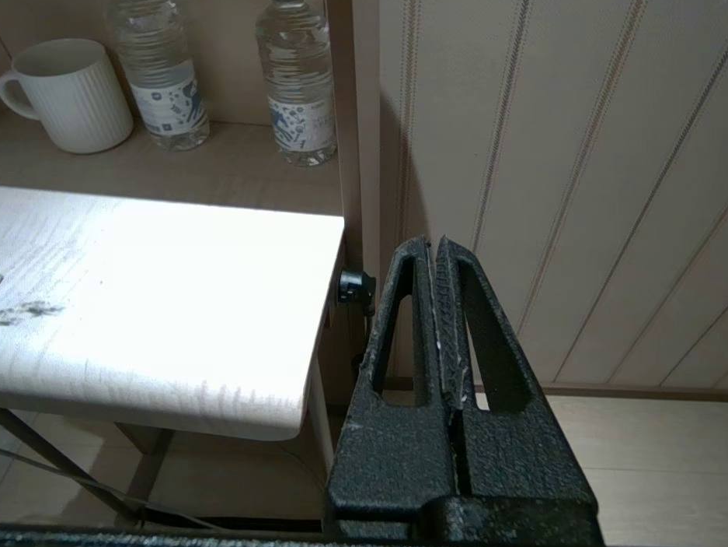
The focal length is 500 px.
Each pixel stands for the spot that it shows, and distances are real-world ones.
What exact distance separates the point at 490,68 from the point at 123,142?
44.1 centimetres

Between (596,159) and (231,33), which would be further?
(596,159)

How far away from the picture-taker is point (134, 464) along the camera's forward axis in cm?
107.7

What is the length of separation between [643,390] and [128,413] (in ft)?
3.351

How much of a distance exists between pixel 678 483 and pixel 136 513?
110.0 centimetres

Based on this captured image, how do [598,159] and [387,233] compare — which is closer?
[598,159]

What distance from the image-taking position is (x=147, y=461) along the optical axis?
108.1 centimetres

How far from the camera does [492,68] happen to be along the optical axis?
572 mm

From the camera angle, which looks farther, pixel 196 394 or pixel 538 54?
pixel 538 54

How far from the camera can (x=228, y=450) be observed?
1.096m

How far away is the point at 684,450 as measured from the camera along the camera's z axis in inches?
40.37

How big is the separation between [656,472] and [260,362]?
3.218 ft

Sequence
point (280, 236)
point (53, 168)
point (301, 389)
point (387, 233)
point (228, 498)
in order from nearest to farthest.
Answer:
point (301, 389) < point (280, 236) < point (53, 168) < point (387, 233) < point (228, 498)

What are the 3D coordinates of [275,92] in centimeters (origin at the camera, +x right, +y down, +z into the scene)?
(-8.9, -18.1, 50.3)

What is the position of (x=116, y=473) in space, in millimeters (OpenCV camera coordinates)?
(-518, 419, 1067)

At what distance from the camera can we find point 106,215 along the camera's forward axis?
519 mm

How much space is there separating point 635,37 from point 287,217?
427mm

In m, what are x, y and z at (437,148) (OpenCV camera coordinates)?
(0.097, -0.168, 0.662)

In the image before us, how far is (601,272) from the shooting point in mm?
805

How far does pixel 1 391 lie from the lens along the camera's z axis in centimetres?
42.3

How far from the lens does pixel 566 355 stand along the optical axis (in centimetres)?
99.3

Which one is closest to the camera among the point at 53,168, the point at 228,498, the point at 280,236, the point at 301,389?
the point at 301,389

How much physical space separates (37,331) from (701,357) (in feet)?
3.473
